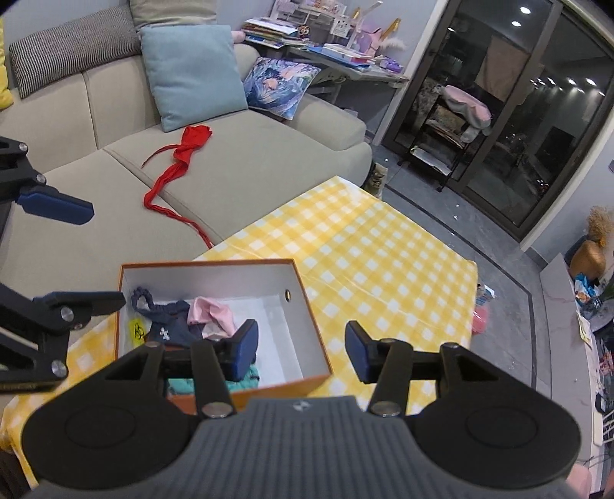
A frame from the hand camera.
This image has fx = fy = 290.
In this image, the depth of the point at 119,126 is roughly 75.5 cm.
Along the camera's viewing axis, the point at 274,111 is 109.7 cm out.
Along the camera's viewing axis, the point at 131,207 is 58.6 cm out.
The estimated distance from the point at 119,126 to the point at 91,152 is 13.1 cm.
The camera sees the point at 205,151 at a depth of 79.1 cm.
